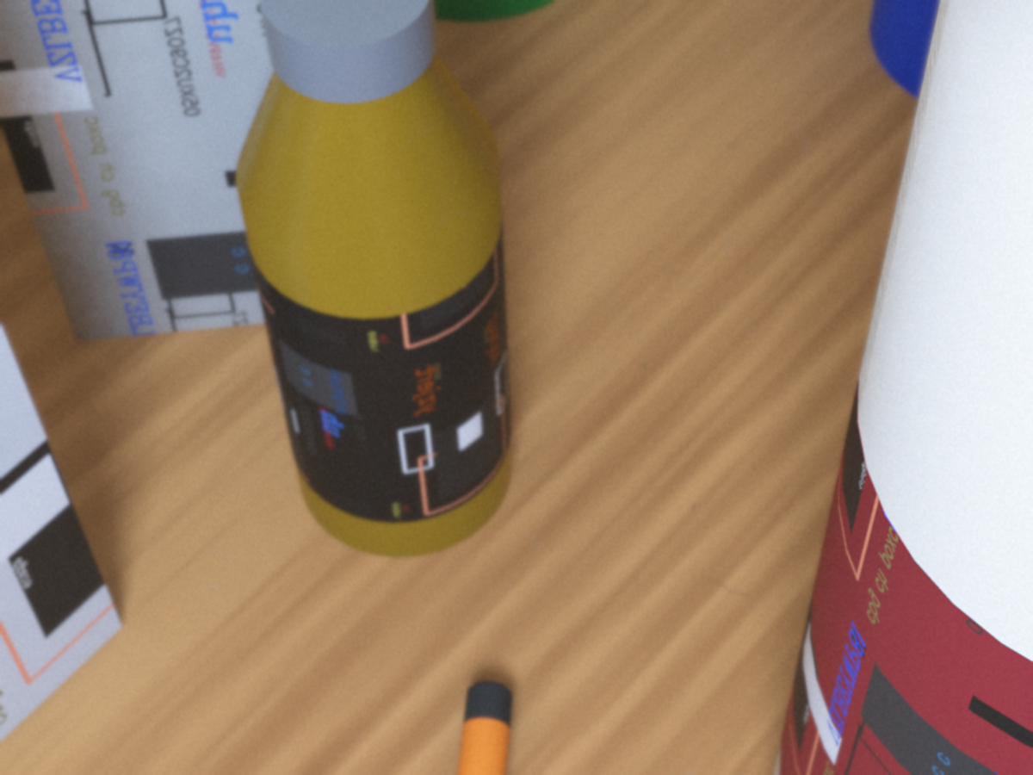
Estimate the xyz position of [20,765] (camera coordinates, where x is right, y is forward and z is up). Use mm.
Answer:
(-106, 393, -81)

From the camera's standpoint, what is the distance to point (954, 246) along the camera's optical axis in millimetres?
200

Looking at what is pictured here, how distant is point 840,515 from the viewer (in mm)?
269

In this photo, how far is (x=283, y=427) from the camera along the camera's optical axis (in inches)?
17.48

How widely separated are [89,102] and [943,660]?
232 mm

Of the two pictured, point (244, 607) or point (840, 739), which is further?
point (244, 607)

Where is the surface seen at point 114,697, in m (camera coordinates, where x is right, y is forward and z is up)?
(-0.088, 0.403, -0.068)

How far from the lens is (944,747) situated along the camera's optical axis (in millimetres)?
260

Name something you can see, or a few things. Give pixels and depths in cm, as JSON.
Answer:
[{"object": "bottle", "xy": [380, 275], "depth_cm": 34.1}]

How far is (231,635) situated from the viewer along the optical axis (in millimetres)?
411

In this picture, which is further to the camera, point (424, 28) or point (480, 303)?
point (480, 303)

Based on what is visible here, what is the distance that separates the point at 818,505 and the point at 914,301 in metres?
0.216

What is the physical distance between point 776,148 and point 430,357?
0.547ft

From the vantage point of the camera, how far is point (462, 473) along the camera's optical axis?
40.2 centimetres

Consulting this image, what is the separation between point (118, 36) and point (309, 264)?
78 millimetres

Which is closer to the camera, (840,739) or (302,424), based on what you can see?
(840,739)

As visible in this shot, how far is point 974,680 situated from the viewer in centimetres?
24.3

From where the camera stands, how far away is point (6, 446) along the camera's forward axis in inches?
13.52
